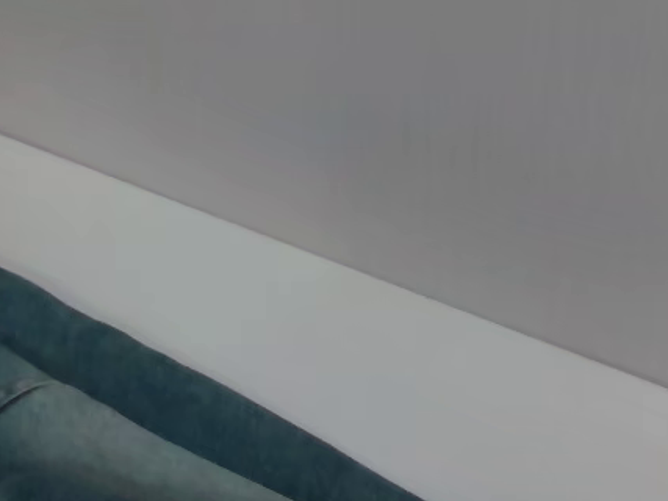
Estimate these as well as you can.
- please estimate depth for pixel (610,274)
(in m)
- Around 0.318 metres
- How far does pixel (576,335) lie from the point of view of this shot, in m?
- Around 0.346 metres
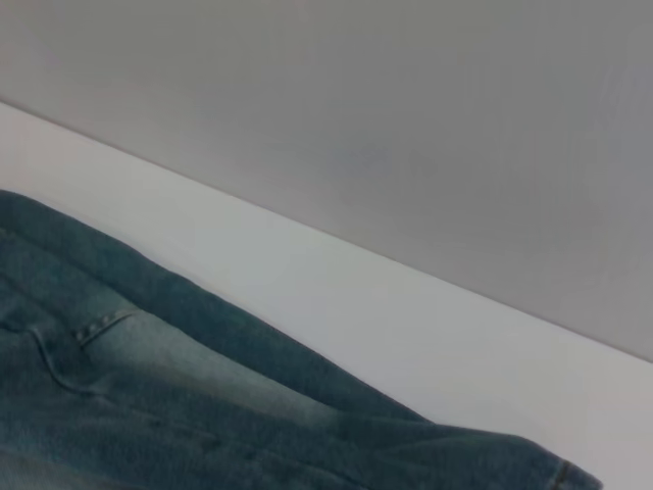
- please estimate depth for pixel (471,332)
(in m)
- Around 0.336 metres
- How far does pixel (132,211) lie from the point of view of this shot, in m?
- Around 0.417 metres
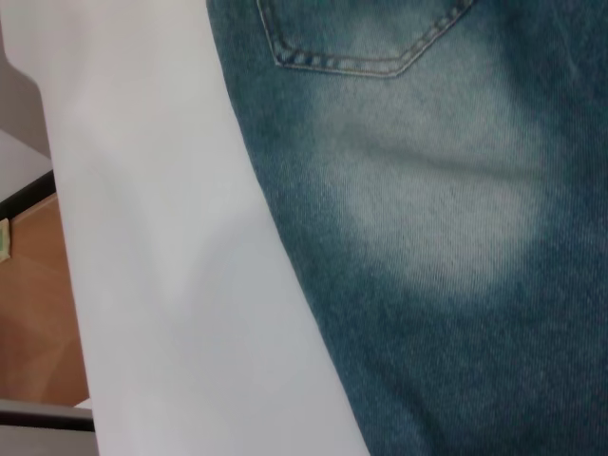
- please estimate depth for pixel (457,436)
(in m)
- Around 0.215 metres
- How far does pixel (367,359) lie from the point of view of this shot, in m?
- Around 0.236 metres
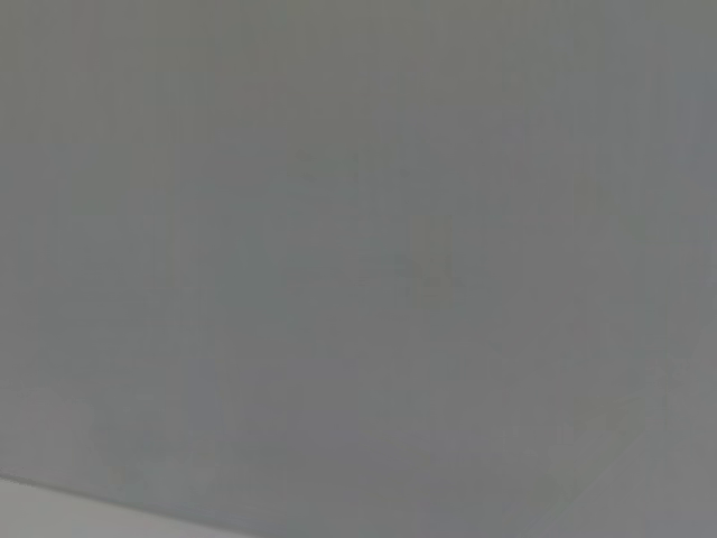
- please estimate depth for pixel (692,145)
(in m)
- Around 0.207 metres
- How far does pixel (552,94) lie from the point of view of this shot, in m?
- Around 0.210 metres
